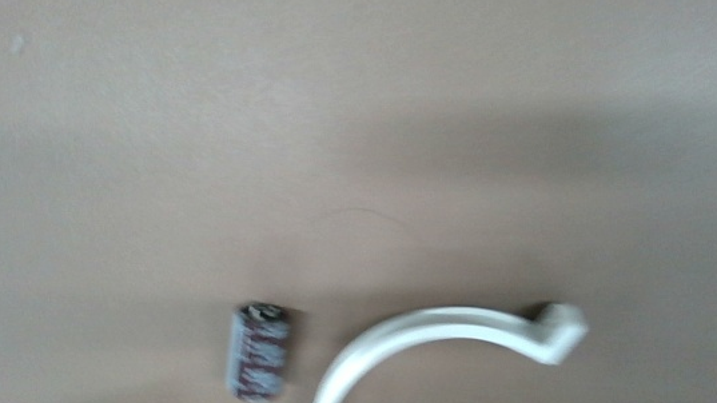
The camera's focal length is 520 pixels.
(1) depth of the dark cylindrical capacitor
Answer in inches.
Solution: Roughly 10.5 inches.
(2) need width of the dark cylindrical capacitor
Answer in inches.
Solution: Roughly 1.2 inches.
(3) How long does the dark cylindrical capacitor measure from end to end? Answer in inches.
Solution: Roughly 2.0 inches.
